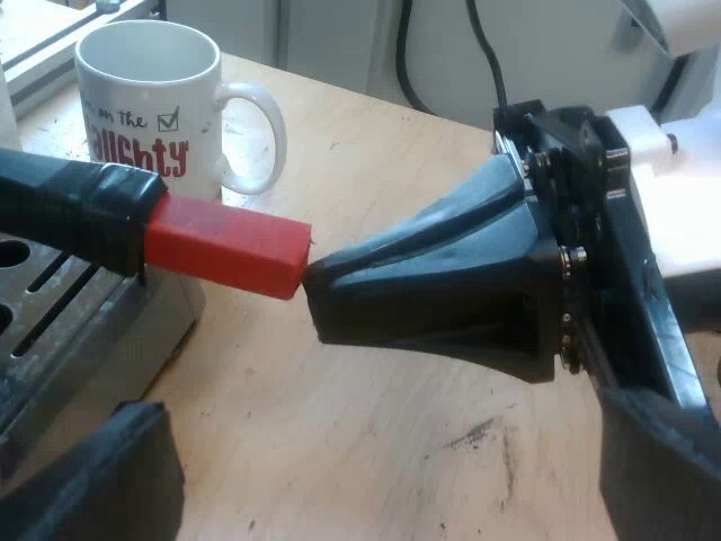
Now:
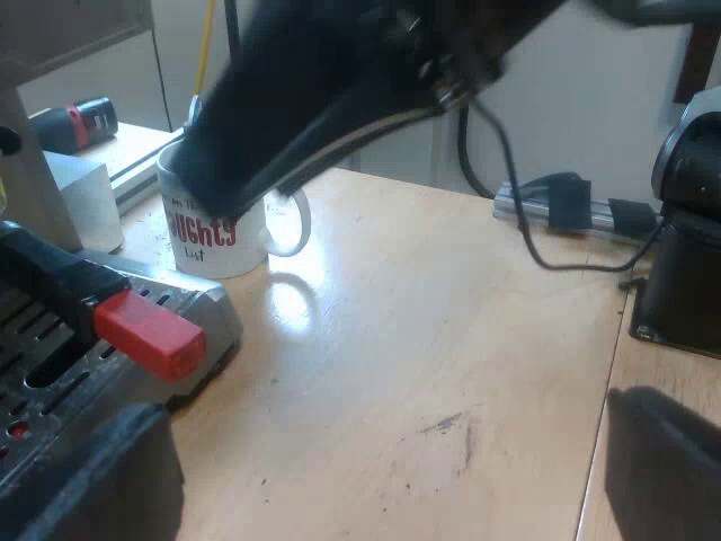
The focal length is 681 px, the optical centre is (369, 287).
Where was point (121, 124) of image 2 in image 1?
out of view
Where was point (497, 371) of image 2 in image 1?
hidden
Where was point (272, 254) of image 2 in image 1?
[230, 189]
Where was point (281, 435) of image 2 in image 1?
[267, 451]
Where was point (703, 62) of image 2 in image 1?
out of view
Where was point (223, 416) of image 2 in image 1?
[185, 423]
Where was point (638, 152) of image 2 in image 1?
[588, 77]
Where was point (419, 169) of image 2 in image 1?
[356, 76]
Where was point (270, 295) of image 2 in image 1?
hidden
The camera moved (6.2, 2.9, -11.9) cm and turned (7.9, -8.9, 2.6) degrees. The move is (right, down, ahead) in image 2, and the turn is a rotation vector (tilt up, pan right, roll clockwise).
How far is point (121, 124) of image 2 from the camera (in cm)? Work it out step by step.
Match in image 1: out of view, so can't triangulate
Estimated depth ≈ 82.9 cm
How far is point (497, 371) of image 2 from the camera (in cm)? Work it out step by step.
Match in image 1: hidden, so can't triangulate
Estimated depth ≈ 48.3 cm
